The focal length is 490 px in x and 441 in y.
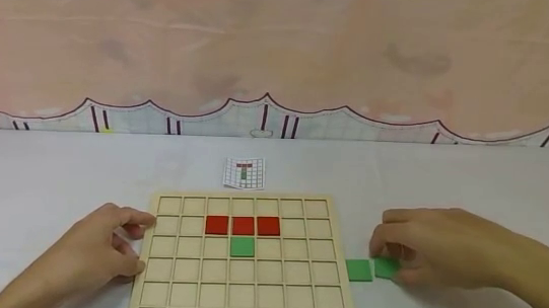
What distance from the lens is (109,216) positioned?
504 millimetres

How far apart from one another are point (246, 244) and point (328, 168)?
0.548ft

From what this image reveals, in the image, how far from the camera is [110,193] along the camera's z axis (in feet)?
2.025

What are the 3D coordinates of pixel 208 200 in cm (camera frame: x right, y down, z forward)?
(-8.2, 6.2, 61.4)

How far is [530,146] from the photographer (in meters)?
0.711

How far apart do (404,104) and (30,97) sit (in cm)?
50.0

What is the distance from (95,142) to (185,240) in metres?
0.222

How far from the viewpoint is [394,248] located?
579mm

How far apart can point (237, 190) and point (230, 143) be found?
0.304 feet

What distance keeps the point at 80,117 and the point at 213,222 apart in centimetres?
25.5

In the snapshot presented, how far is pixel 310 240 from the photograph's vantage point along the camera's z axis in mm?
584

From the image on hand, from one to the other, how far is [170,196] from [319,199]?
0.184 meters

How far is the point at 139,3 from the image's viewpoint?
0.511 meters

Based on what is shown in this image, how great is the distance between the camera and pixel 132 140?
2.242 feet

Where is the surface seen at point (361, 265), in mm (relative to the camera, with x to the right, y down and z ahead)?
(92, 129, 565)

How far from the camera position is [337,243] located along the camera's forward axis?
1.902 feet

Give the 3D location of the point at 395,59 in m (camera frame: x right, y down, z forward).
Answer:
(0.145, -0.125, 0.585)

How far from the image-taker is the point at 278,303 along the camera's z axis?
529mm
